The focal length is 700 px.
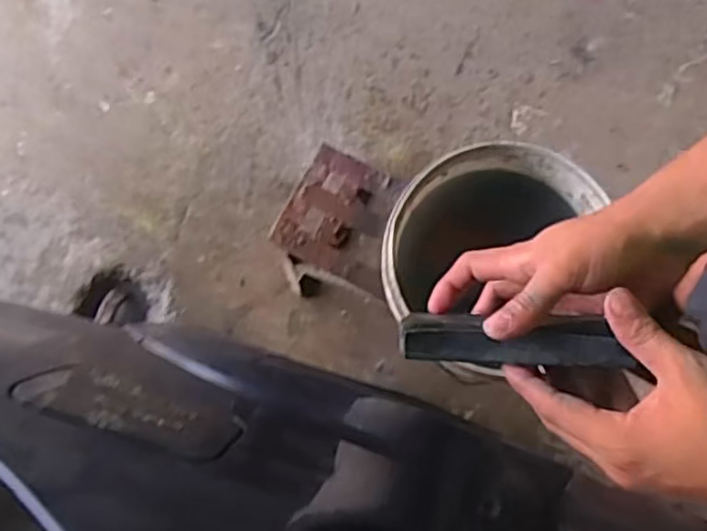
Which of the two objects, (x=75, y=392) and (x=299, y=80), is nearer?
(x=75, y=392)

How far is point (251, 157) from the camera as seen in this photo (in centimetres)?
196.4

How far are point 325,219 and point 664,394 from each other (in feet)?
2.901

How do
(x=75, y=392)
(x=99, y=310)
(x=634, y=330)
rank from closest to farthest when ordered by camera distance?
(x=634, y=330)
(x=75, y=392)
(x=99, y=310)

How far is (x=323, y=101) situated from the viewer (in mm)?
1968

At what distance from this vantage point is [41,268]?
1942 mm

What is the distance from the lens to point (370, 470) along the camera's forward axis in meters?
0.805

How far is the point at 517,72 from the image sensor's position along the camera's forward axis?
6.434 feet

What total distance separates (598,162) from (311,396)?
4.212ft

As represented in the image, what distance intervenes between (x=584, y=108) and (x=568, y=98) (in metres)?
0.053

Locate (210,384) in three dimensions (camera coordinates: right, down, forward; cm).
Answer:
(-17.8, 14.7, 87.3)

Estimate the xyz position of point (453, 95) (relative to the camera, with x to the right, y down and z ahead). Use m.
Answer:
(0.277, -0.470, 1.949)

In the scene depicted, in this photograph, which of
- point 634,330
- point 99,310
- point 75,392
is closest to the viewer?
point 634,330

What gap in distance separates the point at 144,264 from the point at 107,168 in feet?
0.962

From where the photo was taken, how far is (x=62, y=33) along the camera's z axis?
6.770ft

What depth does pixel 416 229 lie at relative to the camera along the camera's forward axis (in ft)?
3.169

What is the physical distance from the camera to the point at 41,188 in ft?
6.538

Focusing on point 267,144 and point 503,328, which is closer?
point 503,328

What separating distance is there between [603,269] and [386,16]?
175.1 cm

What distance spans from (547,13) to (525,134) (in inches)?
14.61

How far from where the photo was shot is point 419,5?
79.10 inches

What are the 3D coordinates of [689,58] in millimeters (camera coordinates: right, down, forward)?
(928, -573, 1948)

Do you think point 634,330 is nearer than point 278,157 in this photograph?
Yes
